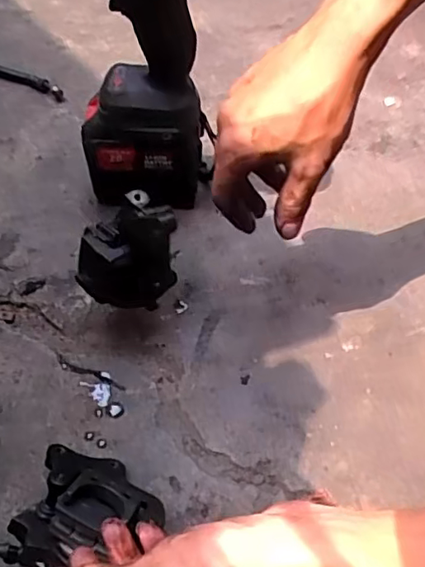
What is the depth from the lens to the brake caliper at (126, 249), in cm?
46.5
